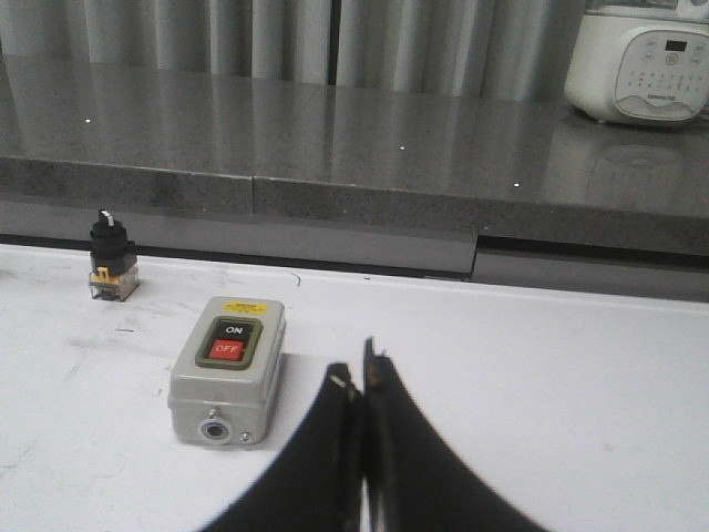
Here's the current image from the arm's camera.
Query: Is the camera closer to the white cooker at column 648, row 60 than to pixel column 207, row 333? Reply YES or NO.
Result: NO
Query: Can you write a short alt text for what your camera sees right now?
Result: A robot gripper points across a white surface toward a grey switch box, with a dark counter behind it.
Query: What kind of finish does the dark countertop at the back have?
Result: Glossy, stone-like
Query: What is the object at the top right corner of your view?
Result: It is a white electric cooker with a control panel on its front.
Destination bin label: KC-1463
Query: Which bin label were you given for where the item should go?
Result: KC-1463
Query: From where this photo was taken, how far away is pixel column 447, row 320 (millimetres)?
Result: 488 mm
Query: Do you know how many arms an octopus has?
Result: Eight arms
